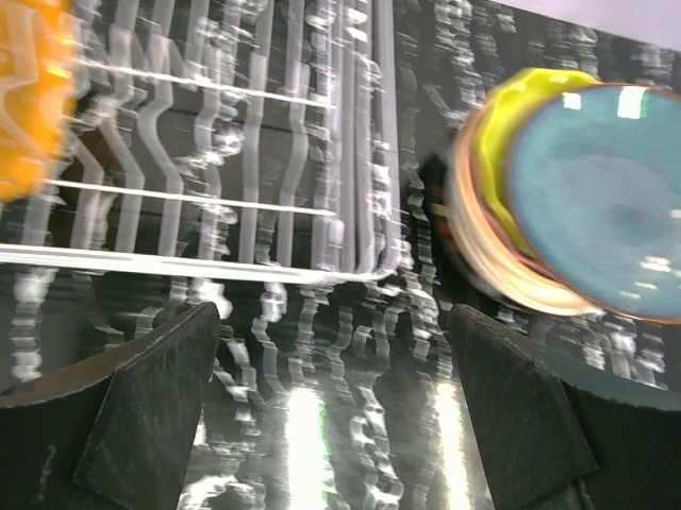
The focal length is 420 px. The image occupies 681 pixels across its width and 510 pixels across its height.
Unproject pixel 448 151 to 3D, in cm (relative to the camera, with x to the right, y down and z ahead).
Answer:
(11.4, -11.5, 44.2)

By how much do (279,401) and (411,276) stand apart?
0.17 m

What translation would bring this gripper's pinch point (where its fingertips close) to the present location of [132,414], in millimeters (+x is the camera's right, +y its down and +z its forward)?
(-40, 12, -67)

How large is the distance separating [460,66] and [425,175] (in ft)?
0.54

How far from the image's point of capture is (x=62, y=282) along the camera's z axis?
0.31 metres

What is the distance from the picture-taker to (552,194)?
34.2cm

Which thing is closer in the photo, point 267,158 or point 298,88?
point 267,158

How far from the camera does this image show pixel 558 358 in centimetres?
9.1

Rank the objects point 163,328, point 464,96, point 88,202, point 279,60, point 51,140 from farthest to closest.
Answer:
point 464,96 > point 279,60 > point 88,202 > point 51,140 > point 163,328

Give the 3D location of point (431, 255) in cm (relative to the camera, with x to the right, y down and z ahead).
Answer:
(8.9, -0.3, 41.2)

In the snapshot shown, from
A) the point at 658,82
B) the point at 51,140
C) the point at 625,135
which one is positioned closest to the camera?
the point at 51,140

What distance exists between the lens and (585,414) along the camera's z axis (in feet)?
0.22

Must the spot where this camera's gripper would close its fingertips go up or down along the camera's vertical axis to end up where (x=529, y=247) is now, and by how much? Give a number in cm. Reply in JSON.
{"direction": "up", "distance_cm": 2.8}

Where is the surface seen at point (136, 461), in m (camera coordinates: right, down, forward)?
(-0.042, 0.041, 0.084)

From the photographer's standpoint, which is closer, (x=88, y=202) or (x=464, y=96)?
(x=88, y=202)

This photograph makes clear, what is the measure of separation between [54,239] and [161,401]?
289mm

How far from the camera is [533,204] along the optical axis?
1.072 ft

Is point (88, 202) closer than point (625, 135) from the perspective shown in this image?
Yes

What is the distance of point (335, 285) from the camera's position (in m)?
0.37

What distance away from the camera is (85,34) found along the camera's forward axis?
1.210ft

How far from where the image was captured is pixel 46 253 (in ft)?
1.02

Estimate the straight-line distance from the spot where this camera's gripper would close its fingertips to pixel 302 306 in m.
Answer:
0.21

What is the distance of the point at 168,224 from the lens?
1.133 ft

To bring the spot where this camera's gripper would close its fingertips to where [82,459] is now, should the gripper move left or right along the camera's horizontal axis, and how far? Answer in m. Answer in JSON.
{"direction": "left", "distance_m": 0.040}

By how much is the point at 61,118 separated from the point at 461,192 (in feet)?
1.04

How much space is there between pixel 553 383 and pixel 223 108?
383 millimetres

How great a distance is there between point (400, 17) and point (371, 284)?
32.8 cm
